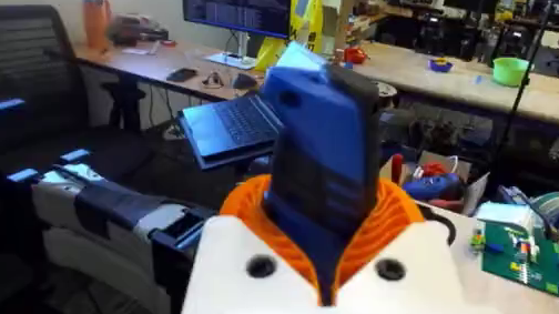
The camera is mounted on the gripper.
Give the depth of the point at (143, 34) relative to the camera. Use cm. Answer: 232.2 cm
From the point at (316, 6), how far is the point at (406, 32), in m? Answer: 2.833 m
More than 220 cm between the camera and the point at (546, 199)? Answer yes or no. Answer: No
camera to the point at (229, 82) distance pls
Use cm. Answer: 179.9 cm
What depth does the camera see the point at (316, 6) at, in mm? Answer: 1865 mm
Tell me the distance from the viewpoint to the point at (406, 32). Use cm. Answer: 433.5 cm
